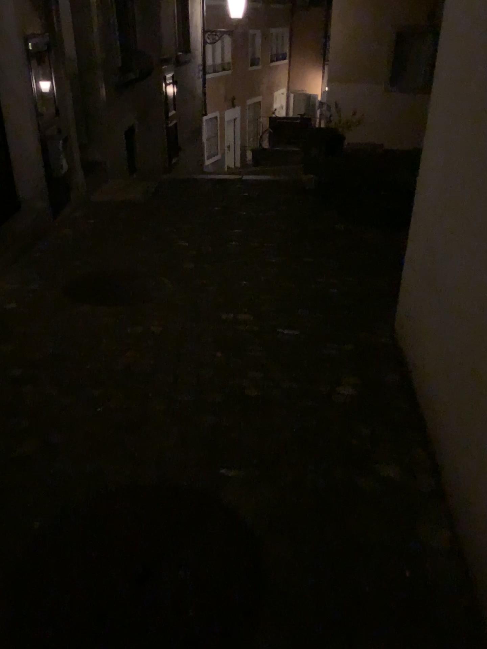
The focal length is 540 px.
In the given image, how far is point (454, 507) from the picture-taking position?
5.60 ft

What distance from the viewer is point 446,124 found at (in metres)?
2.03

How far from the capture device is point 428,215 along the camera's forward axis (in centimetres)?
224

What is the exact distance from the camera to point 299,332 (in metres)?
3.02

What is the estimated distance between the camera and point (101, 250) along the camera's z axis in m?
4.33

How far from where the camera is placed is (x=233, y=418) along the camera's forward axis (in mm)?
2242

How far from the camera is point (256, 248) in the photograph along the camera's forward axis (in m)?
4.55

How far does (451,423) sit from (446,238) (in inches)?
26.5

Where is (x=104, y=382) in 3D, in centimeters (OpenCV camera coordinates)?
(-63, 30, 245)

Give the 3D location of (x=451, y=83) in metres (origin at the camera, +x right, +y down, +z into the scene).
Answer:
(0.77, -0.86, 1.98)

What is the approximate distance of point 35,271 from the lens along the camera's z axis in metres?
3.78

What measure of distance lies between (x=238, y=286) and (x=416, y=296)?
4.93 ft

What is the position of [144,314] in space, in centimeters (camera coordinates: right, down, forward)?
(-58, -2, 317)

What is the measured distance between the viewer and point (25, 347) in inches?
107
